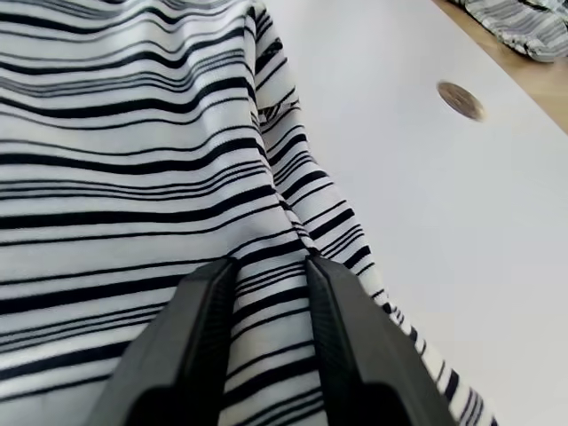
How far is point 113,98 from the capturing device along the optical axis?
4.33 inches

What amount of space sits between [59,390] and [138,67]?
0.395 ft

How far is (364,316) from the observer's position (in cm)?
6.6

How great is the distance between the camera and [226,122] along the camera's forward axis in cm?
10.5

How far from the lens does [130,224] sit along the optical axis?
94mm

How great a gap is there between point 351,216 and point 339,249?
0.018 meters

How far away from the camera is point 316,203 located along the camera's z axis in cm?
11.3

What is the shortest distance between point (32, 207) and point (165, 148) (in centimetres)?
4.8

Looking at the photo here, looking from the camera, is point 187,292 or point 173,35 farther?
point 173,35

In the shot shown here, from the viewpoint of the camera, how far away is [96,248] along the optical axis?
0.286 ft

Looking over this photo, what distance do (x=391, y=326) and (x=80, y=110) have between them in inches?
5.25

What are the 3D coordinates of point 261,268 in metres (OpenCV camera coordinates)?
(-0.007, 0.013, 0.095)

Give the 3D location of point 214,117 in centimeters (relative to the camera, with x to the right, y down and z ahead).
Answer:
(-2.7, -4.5, 10.6)

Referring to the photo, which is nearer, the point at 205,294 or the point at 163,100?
the point at 205,294

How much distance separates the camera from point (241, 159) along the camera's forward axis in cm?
10.1

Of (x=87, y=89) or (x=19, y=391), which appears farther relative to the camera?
(x=87, y=89)

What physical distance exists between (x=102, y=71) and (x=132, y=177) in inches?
2.08

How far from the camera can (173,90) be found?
0.113 metres

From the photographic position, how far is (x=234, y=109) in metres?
0.106

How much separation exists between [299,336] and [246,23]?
12.7 centimetres

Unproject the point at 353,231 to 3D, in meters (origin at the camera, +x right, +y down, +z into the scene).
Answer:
(0.030, 0.000, 0.115)
